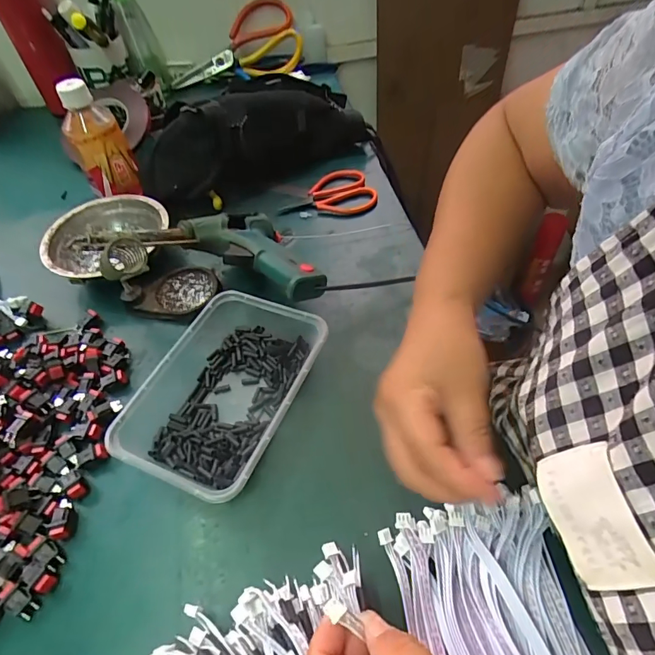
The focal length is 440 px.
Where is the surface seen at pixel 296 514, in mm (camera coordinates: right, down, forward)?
(-22, 133, 310)

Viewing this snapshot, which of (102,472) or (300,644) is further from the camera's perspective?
(102,472)

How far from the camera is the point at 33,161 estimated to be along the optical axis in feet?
2.261

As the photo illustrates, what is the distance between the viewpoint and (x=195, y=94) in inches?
25.57

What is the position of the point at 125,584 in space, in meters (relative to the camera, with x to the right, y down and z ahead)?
(-0.133, 0.169, 0.287)

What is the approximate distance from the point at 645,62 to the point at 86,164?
52.3 centimetres

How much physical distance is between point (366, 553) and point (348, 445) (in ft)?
0.247

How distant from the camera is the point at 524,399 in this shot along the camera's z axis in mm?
246

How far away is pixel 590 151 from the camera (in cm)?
25.4

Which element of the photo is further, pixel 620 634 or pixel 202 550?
pixel 202 550

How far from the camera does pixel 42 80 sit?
64.8 centimetres

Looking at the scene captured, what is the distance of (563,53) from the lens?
72.4cm

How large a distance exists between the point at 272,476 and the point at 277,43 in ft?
1.787

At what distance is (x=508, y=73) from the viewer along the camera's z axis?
73.3 cm

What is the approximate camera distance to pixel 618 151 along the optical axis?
0.708 ft

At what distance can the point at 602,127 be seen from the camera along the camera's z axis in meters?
0.242

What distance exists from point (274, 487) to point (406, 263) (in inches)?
9.95

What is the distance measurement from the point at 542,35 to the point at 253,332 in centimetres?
69.3

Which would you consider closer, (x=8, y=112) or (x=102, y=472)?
(x=102, y=472)

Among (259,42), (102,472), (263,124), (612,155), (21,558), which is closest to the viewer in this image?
(612,155)

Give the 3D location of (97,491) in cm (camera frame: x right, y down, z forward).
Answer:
(-17.3, 12.4, 32.8)

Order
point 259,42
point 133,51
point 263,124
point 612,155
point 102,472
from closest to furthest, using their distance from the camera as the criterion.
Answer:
point 612,155 < point 102,472 < point 263,124 < point 259,42 < point 133,51

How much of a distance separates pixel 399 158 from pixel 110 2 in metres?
0.494
